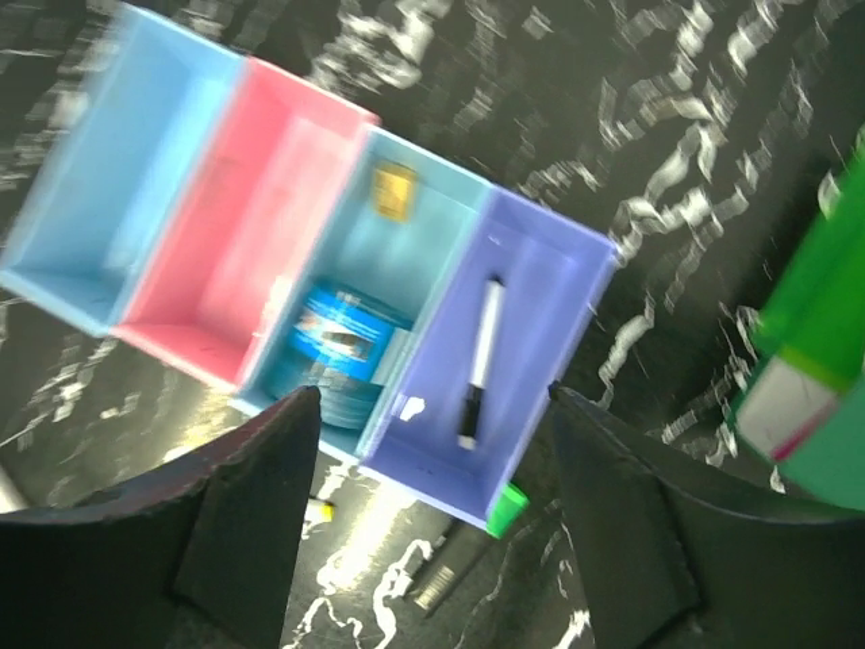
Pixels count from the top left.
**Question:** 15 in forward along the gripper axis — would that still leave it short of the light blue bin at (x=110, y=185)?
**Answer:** No

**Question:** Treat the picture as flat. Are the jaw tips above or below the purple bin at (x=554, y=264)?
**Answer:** Below

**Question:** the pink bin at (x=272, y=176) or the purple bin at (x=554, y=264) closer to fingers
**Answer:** The purple bin

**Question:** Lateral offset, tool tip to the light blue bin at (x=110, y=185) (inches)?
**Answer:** Left: 8 in

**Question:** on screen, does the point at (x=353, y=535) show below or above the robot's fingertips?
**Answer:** Below

